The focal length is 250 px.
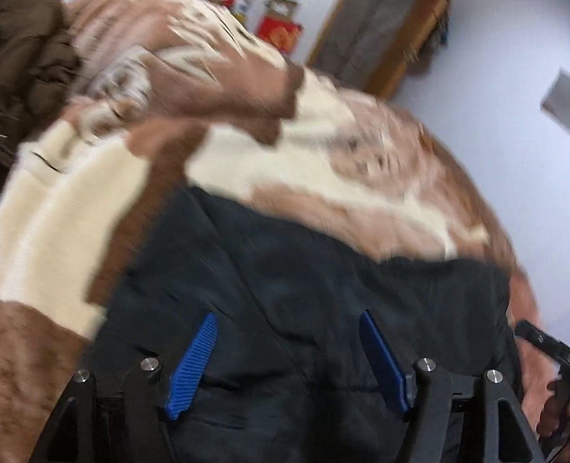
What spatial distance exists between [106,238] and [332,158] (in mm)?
441

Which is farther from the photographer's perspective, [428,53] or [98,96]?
[428,53]

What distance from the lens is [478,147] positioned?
1.283 meters

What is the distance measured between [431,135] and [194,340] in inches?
48.16

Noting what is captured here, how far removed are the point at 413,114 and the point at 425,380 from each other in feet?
8.298

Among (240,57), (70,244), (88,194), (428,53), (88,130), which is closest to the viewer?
(70,244)

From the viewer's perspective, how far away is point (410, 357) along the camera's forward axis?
0.247 ft

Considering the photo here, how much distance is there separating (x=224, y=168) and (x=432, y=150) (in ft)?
2.721

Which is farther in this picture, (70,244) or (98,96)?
(98,96)

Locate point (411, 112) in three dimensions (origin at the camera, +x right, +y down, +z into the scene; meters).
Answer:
(1.195, -1.148, 2.015)

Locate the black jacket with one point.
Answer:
(332, 292)

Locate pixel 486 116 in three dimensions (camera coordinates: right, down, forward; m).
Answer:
(1.382, -0.820, 1.204)

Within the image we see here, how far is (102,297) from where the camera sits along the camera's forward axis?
19.4cm

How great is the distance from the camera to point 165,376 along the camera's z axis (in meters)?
0.065

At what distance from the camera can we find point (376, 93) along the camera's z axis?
6.878 ft

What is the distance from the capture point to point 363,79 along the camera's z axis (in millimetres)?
2569

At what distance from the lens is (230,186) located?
1.139 ft

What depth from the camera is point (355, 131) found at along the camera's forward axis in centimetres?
54.3
